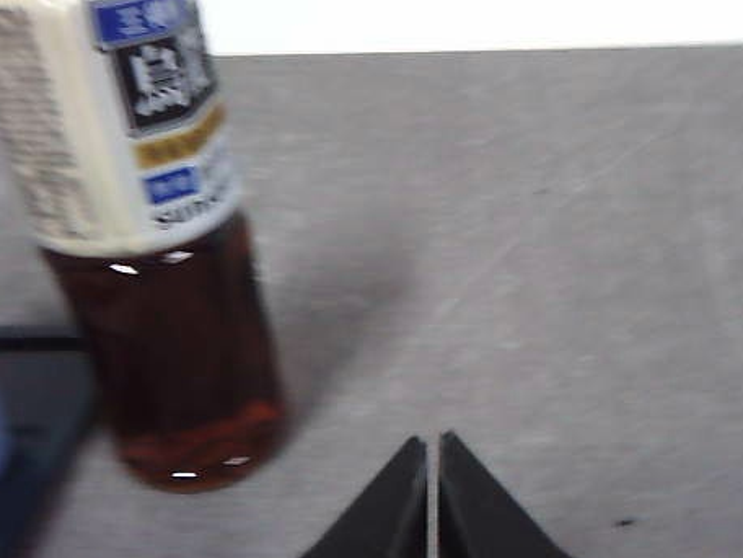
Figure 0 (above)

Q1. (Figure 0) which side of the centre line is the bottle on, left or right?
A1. Left.

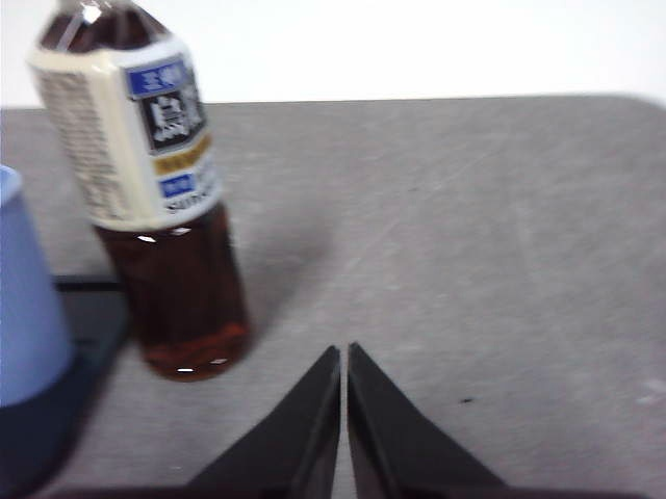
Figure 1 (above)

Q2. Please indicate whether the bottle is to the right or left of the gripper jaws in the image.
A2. Left.

